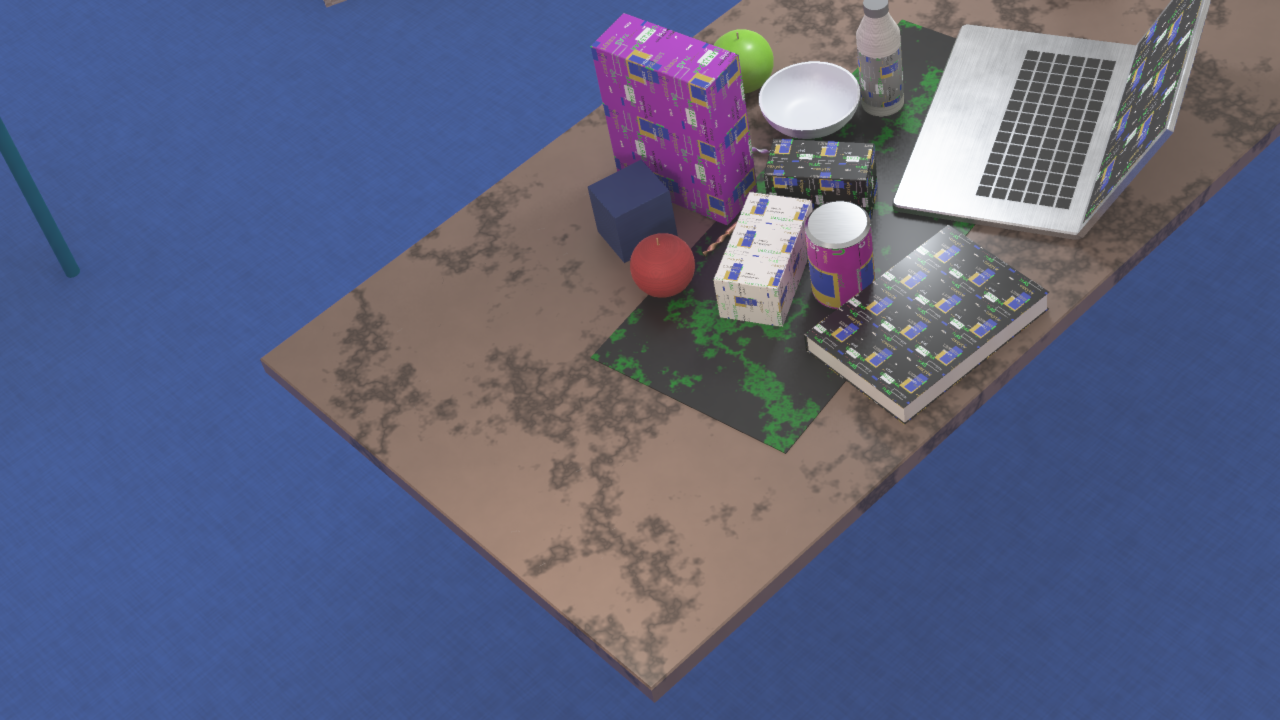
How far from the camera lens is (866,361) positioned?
7.247 feet

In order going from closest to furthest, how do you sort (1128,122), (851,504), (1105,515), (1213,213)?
(851,504) → (1128,122) → (1105,515) → (1213,213)

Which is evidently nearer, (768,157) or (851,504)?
(851,504)

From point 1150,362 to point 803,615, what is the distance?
734 mm

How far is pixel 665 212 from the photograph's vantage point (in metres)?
2.383

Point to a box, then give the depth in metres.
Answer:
(631, 208), 2.351 metres

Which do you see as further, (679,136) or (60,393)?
(60,393)

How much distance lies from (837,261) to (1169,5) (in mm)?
563

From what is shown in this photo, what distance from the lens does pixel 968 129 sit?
2448mm

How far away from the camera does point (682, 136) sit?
234.4 centimetres

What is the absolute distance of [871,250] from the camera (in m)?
2.259

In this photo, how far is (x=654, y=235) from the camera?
91.83 inches

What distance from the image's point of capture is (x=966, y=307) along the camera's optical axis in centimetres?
223.9

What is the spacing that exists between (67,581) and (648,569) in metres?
1.531

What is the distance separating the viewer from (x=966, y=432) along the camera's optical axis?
3226 mm

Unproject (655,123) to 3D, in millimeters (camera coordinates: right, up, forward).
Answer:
(18, 279, 2359)

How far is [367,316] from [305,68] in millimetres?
1786

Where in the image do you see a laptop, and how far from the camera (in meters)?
(1047, 124), 2.433 meters

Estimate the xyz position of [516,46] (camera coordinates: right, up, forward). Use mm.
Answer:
(-249, 631, 4022)
